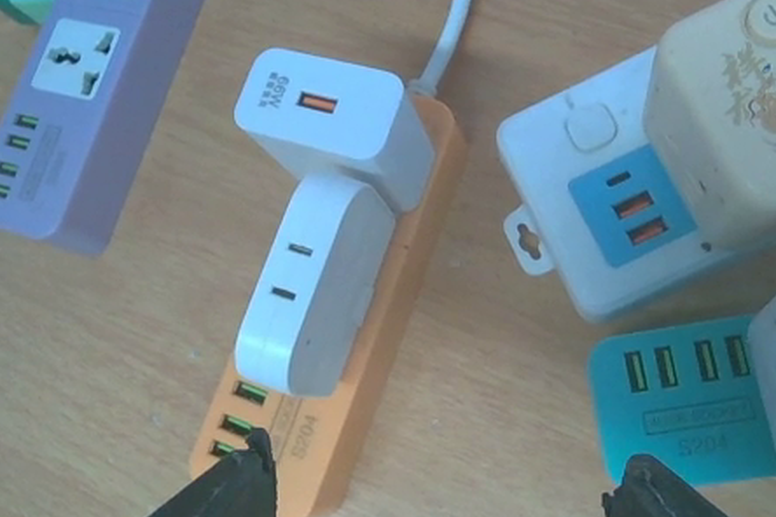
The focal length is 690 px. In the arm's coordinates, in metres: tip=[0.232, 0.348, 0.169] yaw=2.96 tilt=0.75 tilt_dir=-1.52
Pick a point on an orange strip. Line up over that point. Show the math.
Orange strip: pixel (343, 428)
Where the gripper would land: (537, 460)
Offset right in the picture ≈ -0.063 m
Offset up in the picture ≈ 0.010 m
Picture right, in the arm's axes = (cos(yaw), sin(yaw)) = (cos(2.96), sin(2.96)) = (-0.984, 0.181)
Picture up, in the arm's axes = (-sin(yaw), cos(yaw)) = (-0.181, -0.984)
Move = offset right × picture right + offset up × picture up = -0.063 × (-0.984, 0.181) + 0.010 × (-0.181, -0.984) = (0.060, -0.021) m
New position = tip + move = (0.232, 0.348) + (0.060, -0.021) = (0.292, 0.327) m
Distance to move = √(0.060² + (-0.021)²) = 0.064 m
Already lined up (within 0.02 m)? 0.064 ≥ 0.02, so no
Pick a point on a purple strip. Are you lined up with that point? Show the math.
Purple strip: pixel (93, 70)
Where the gripper would land: (537, 460)
Offset right in the picture ≈ -0.177 m
Offset up in the picture ≈ 0.155 m
Picture right, in the arm's axes = (cos(yaw), sin(yaw)) = (cos(2.96), sin(2.96)) = (-0.984, 0.181)
Picture up, in the arm's axes = (-sin(yaw), cos(yaw)) = (-0.181, -0.984)
Move = offset right × picture right + offset up × picture up = -0.177 × (-0.984, 0.181) + 0.155 × (-0.181, -0.984) = (0.146, -0.185) m
New position = tip + move = (0.232, 0.348) + (0.146, -0.185) = (0.378, 0.163) m
Distance to move = √(0.146² + (-0.185)²) = 0.236 m
Lined up (within 0.02 m)? 0.236 ≥ 0.02, so no
